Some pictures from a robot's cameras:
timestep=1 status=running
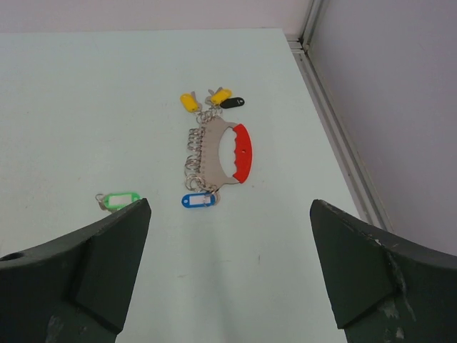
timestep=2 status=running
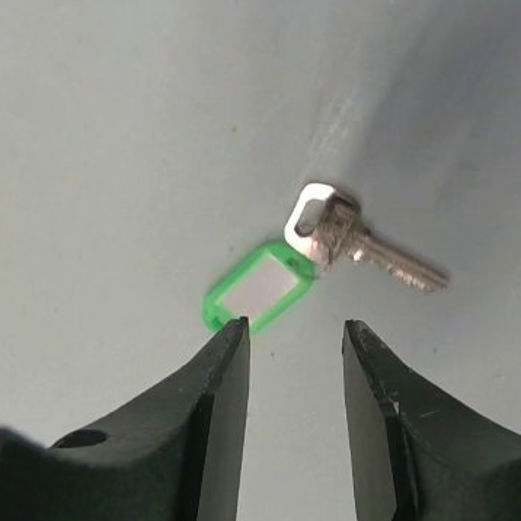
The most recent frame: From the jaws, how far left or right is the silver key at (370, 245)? Right 23 millimetres
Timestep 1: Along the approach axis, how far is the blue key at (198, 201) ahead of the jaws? About 144 millimetres
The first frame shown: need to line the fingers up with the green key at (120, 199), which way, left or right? Left
